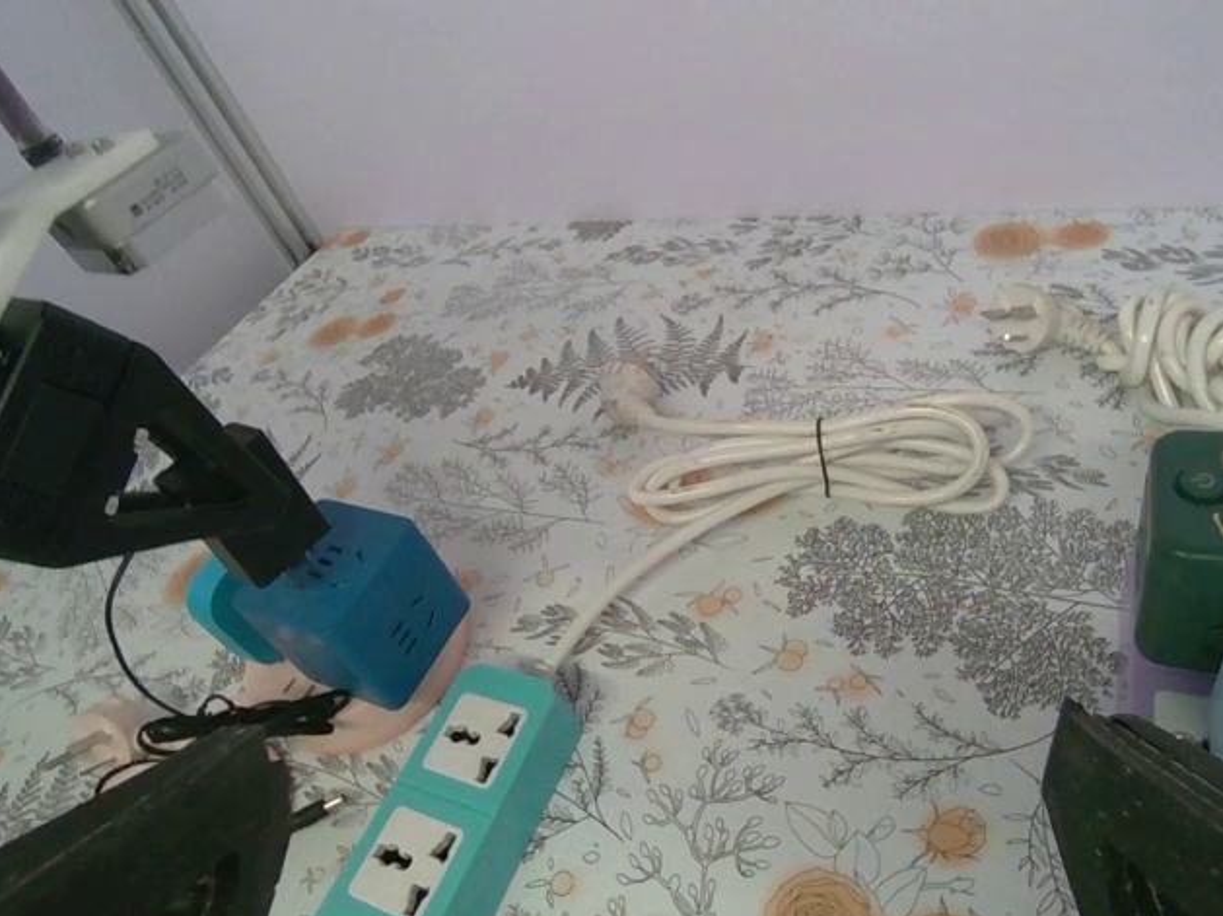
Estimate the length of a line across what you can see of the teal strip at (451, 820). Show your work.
Actual size ≈ 5.7 cm
Opposite edges: (393, 785), (520, 861)
Apparent size = √((520 - 393)² + (861 - 785)²) = 148 px
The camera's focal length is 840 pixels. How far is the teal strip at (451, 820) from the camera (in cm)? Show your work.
Distance from the camera = focal length × actual size / apparent size = 840 × 5.7 / 148 = 32.4 cm
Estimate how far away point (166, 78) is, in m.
0.693
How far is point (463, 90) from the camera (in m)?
0.624
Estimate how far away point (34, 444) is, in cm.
21.3
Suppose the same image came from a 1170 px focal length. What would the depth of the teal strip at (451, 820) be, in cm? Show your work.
Distance from the camera = focal length × actual size / apparent size = 1170 × 5.7 / 148 = 45.1 cm
